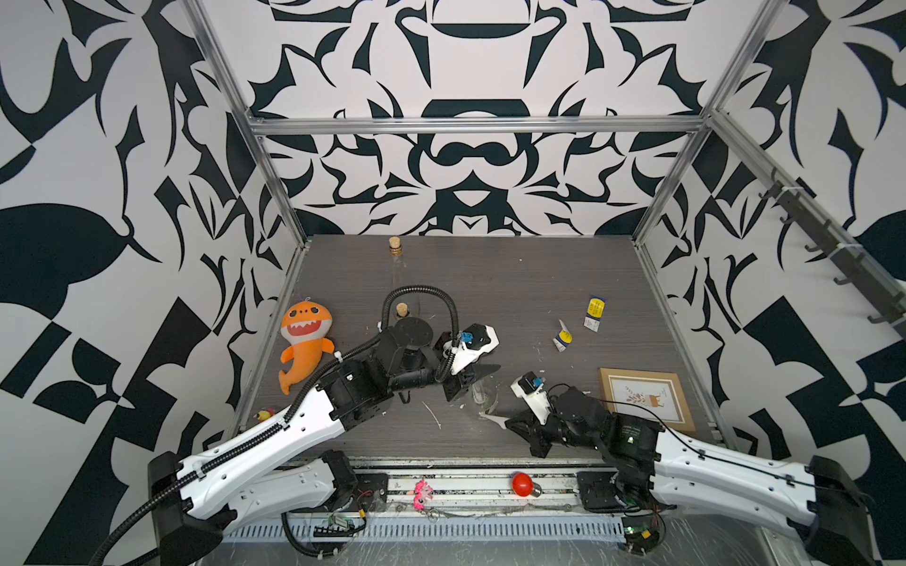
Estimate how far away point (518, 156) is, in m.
1.035
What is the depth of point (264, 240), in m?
1.052
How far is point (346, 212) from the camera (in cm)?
118.2
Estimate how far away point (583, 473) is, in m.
0.778
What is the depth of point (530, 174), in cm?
108.6
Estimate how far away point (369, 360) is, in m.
0.536
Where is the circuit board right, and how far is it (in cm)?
(641, 534), 71.7 cm
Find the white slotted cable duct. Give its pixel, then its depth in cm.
(562, 528), 72.2 cm
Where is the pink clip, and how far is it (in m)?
(422, 493), 0.751 m
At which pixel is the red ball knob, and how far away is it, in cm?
(522, 483), 73.9 cm
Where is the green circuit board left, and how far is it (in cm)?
(339, 525), 69.4 cm
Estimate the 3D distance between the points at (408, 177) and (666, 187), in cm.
78.4
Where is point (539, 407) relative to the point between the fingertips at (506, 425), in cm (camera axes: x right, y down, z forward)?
5.3, -6.3, -7.1
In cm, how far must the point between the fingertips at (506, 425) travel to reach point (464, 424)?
13.0
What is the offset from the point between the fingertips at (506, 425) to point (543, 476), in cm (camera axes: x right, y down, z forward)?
8.7, 12.5, 2.8
